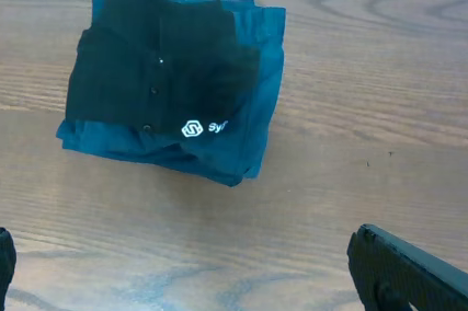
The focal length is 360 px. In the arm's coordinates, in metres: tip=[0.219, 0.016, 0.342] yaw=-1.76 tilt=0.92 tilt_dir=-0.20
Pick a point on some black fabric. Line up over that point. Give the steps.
Black fabric: pixel (164, 68)
Where the gripper would land: (176, 285)
Offset right in the image ≈ -0.017 m
Offset up in the image ≈ 0.227 m
Image right, in the arm's axes = (cos(yaw), sin(yaw)) = (cos(-1.76), sin(-1.76)) = (-0.188, -0.982)
Image up, in the arm's axes = (-sin(yaw), cos(yaw)) = (0.982, -0.188)
Move = offset right × image right + offset up × image up = -0.017 × (-0.188, -0.982) + 0.227 × (0.982, -0.188) = (0.226, -0.026) m
New position = tip + move = (0.219, 0.016) + (0.226, -0.026) = (0.445, -0.010) m
Length of the move = √(0.226² + (-0.026)²) = 0.227 m
Lined up before moving (within 0.02 m)? 0.227 ≥ 0.02, so no
